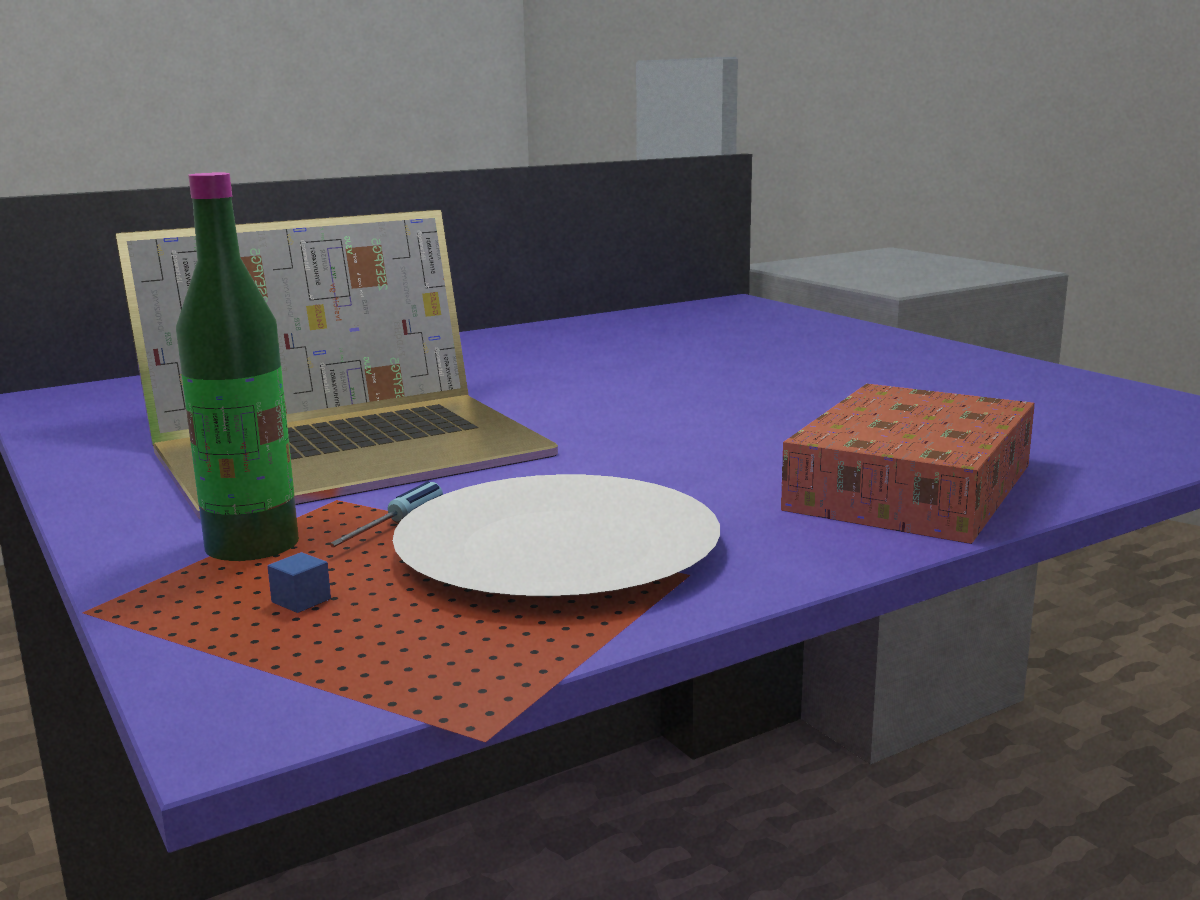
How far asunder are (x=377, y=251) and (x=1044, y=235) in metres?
2.483

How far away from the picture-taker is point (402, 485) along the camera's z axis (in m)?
1.103

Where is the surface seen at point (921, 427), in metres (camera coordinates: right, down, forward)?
(0.287, -0.020, 1.033)

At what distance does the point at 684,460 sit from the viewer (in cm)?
116.1

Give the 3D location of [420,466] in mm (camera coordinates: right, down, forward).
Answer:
(-173, 16, 1119)

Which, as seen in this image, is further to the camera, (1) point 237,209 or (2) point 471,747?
(1) point 237,209

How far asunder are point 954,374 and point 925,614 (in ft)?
2.411

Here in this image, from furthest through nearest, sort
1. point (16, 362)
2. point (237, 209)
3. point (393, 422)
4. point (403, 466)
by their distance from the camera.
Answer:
point (237, 209) → point (16, 362) → point (393, 422) → point (403, 466)

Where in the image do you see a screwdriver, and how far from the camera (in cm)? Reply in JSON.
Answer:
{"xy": [399, 507], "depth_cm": 99.5}

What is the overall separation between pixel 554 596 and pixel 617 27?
3490 millimetres

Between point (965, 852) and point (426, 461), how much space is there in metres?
1.235

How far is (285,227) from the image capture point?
1.270 metres

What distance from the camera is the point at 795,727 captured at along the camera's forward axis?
7.343 ft

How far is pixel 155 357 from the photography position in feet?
3.963

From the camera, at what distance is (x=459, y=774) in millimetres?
1988

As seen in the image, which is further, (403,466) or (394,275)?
(394,275)

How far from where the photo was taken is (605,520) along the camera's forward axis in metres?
0.994

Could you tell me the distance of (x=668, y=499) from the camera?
1008 millimetres

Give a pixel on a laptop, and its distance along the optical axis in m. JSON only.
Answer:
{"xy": [336, 352], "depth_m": 1.298}
